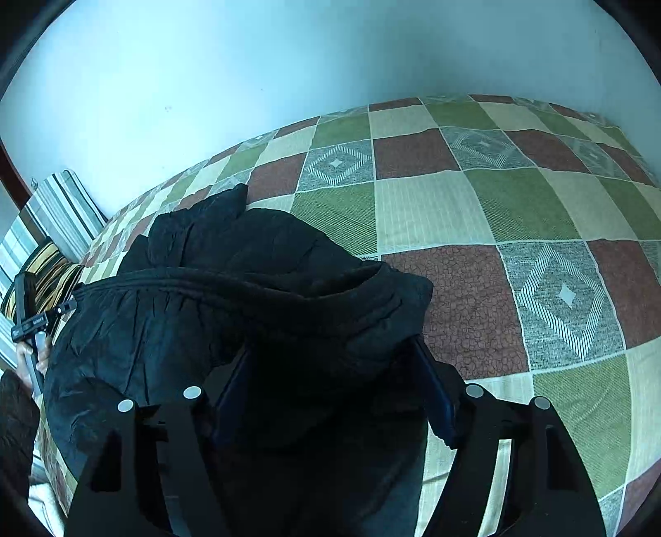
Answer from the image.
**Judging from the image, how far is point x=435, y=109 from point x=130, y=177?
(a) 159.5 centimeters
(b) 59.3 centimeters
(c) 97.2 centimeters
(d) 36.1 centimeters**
c

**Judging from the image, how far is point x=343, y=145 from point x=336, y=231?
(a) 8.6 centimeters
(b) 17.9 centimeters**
b

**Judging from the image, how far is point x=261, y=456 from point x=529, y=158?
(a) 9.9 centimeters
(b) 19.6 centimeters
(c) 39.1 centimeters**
c

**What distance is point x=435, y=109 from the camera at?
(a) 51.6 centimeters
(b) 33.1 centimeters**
b

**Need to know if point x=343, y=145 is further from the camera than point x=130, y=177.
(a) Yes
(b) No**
b

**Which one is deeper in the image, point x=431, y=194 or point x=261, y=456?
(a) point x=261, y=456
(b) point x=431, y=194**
b

